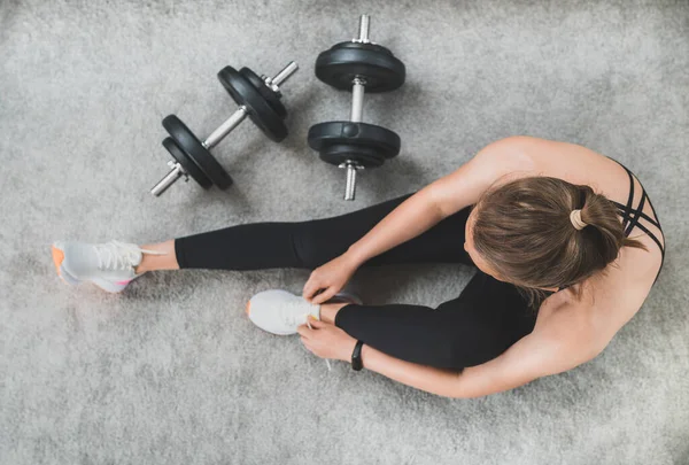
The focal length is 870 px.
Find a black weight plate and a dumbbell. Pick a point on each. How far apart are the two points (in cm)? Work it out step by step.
Black weight plate: at (354, 142), depth ≈ 174.9 cm
Dumbbell: at (358, 79), depth ≈ 183.8 cm
Gap across the image ≈ 14.3 cm
Depth gap = 183.8 - 174.9 = 8.9 cm
Distance = √(gap across the image² + depth gap²) = √(14.3² + 8.9²) = 16.8 cm
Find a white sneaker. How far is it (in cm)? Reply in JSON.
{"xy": [286, 310], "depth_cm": 184.1}
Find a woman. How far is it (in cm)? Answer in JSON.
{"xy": [453, 219], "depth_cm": 176.1}
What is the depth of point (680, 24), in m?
1.96
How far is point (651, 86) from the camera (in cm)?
194.5
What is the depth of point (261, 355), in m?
1.89
